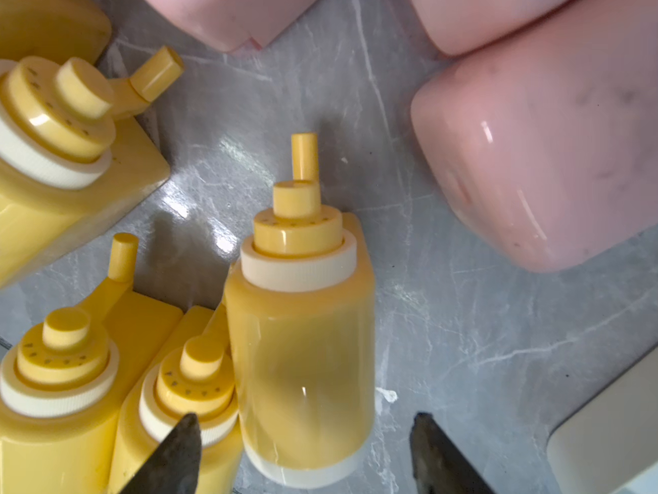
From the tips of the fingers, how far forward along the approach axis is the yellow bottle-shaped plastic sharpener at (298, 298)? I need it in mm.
Approx. 15 millimeters.

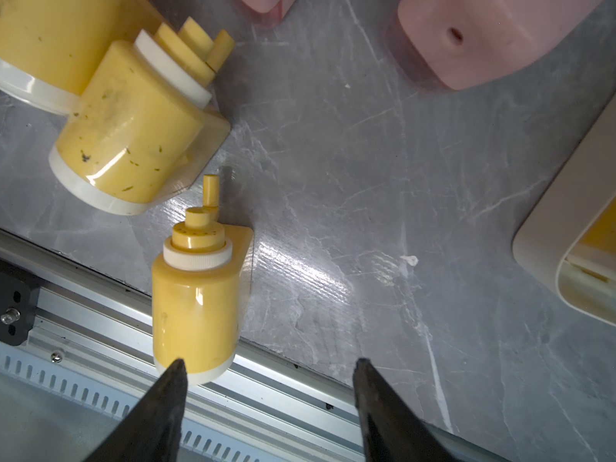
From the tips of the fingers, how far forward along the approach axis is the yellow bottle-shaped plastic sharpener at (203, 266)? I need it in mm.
Approx. 40 millimeters.

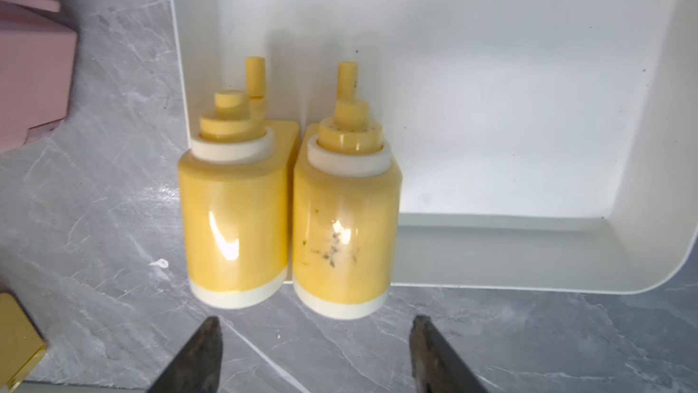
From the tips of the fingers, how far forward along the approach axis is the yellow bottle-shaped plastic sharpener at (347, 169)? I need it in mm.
Approx. 44 millimeters.

